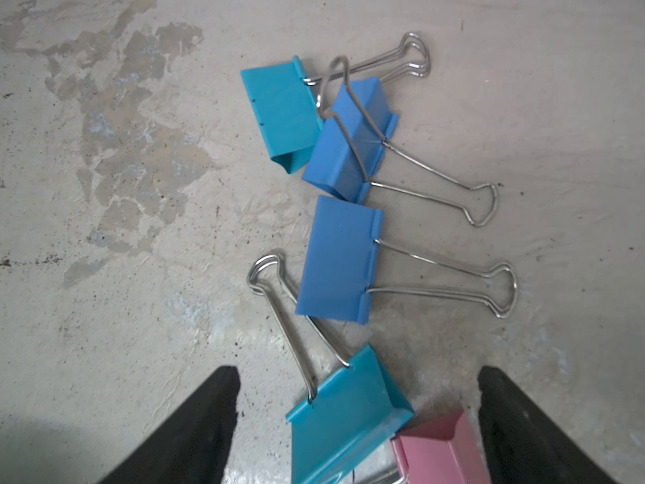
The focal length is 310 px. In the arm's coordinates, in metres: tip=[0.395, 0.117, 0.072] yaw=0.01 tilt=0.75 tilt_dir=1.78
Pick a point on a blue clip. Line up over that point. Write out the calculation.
Blue clip: at (284, 106)
Where the gripper would land: (378, 362)
Gap right in the image: about -0.045 m
Gap up in the image: about 0.114 m
Image right, in the arm's axes = (cos(yaw), sin(yaw)) = (cos(0.01), sin(0.01)) = (1.000, 0.010)
Image up, in the arm's axes = (-sin(yaw), cos(yaw)) = (-0.010, 1.000)
Move = gap right * image right + gap up * image up = -0.045 * (1.000, 0.010) + 0.114 * (-0.010, 1.000) = (-0.046, 0.114) m
New position = tip + move = (0.395, 0.117) + (-0.046, 0.114) = (0.349, 0.231) m
Length of the move = sqrt((-0.046)^2 + 0.114^2) = 0.123 m
Lined up before the move (within 0.02 m)? 0.123 >= 0.02, so no
